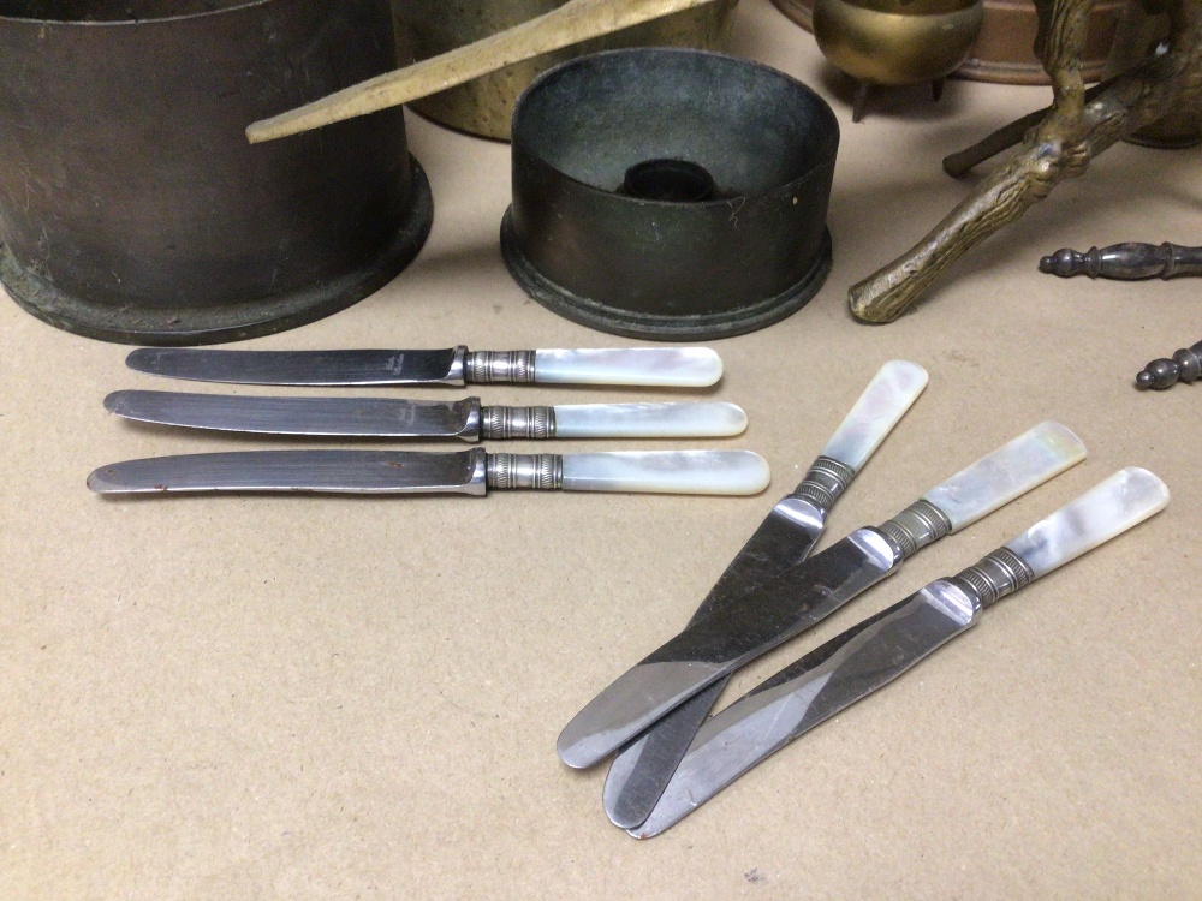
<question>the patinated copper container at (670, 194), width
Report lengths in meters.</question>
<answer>Best guess: 0.091 m.</answer>
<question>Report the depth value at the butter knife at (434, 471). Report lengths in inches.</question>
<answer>Close to 15.2 in.</answer>
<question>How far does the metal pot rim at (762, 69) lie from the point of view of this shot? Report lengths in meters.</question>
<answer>About 0.469 m from the camera.</answer>
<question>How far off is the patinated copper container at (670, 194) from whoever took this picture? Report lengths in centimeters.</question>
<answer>46.2 cm.</answer>
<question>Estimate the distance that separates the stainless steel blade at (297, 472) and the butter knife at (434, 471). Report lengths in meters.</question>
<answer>~0.034 m</answer>
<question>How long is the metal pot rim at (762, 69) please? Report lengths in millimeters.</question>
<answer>Roughly 92 mm at its longest.</answer>
